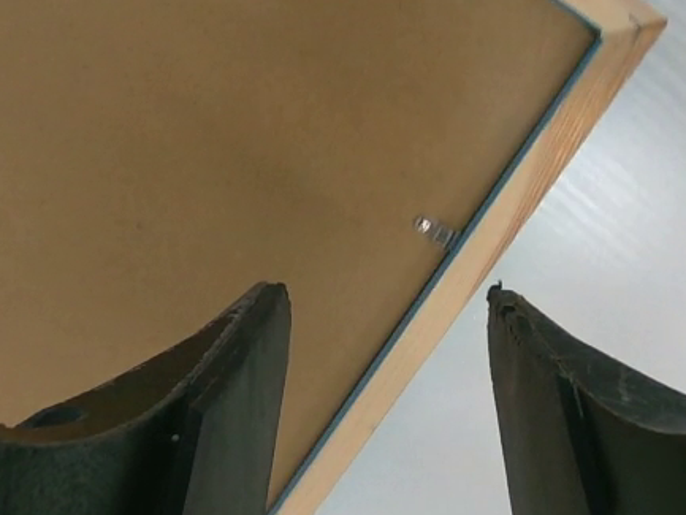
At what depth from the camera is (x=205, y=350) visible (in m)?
0.102

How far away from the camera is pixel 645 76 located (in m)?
0.222

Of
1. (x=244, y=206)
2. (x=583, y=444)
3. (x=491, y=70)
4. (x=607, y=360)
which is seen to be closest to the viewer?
(x=583, y=444)

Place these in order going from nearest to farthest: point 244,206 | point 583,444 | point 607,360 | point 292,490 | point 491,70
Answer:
point 583,444
point 607,360
point 491,70
point 244,206
point 292,490

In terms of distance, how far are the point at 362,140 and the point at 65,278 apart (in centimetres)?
13.6

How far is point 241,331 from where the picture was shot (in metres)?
0.112

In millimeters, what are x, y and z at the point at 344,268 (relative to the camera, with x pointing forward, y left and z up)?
(255, -1, -4)

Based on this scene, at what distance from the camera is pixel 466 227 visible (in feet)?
0.802

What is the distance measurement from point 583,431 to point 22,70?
0.785ft

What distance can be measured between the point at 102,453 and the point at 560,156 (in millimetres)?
203

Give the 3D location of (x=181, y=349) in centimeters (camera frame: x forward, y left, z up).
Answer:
(10.4, 2.6, -1.5)

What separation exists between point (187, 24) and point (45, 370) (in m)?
0.163

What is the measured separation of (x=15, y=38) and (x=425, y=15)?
0.495ft

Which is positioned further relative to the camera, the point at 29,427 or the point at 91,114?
the point at 91,114

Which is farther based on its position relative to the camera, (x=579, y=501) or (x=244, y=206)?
(x=244, y=206)

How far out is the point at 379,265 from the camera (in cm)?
25.3

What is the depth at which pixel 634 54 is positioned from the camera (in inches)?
8.16

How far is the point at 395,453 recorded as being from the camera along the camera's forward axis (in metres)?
0.290

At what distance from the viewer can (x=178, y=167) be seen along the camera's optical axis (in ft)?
0.807

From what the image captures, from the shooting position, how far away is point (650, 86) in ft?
0.731

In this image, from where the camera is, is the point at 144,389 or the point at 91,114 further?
the point at 91,114

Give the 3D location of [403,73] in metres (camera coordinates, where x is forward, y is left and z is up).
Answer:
(0.225, -0.022, 0.068)
